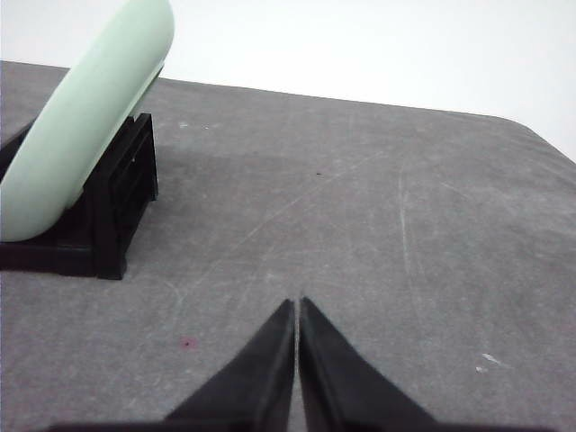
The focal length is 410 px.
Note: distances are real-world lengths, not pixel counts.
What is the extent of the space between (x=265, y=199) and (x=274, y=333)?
11.97 inches

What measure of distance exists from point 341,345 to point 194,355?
17.4 cm

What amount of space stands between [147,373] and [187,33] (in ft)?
1.829

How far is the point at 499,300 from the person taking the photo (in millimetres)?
317

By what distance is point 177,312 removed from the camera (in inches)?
10.55

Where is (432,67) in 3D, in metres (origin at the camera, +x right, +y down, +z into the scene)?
(0.225, -0.244, 0.675)

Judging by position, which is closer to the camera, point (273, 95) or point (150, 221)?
point (150, 221)

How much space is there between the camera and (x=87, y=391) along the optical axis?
216mm

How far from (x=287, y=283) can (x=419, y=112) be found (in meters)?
0.501

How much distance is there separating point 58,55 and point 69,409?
24.39 inches

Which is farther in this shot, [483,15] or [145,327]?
[483,15]

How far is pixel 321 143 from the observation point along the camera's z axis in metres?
0.531

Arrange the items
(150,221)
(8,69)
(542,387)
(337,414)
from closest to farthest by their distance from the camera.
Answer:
(337,414)
(542,387)
(150,221)
(8,69)

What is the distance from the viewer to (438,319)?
29.1 cm

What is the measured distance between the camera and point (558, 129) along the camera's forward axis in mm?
736

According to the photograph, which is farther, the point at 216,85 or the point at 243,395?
the point at 216,85

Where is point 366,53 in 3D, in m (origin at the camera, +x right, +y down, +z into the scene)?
(0.115, -0.262, 0.663)

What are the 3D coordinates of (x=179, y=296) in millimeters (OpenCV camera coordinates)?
(-80, 56, 280)

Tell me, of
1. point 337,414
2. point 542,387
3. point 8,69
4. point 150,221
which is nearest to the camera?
point 337,414

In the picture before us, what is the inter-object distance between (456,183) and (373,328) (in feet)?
0.896

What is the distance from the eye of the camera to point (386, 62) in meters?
0.670

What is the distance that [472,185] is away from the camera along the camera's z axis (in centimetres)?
48.1

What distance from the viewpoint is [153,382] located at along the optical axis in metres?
0.225
